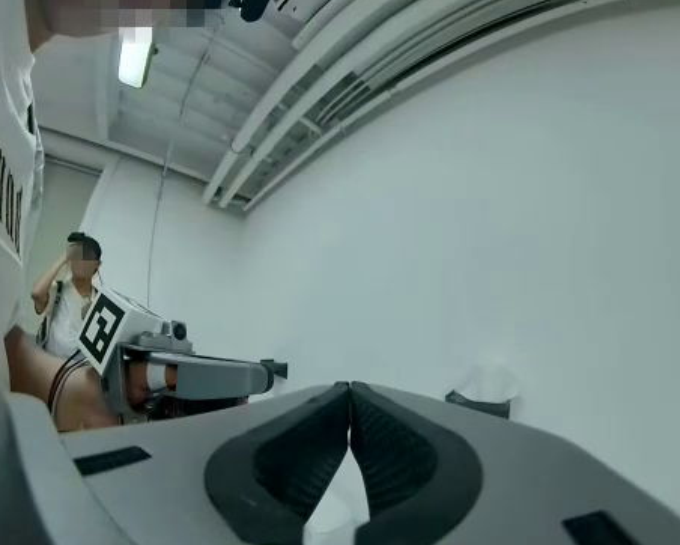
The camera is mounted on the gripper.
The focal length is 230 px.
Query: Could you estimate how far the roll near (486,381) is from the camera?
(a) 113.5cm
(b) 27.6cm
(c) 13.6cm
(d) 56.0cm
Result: d
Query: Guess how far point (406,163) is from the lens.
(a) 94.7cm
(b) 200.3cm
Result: a
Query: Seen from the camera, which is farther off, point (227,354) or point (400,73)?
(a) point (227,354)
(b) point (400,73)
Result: a
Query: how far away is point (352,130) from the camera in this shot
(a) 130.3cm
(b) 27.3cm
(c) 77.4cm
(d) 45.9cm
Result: a
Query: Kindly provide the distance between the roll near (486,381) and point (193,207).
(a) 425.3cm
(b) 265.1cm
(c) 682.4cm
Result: b
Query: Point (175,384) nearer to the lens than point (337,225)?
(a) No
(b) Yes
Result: b
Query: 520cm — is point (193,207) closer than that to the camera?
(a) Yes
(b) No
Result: a
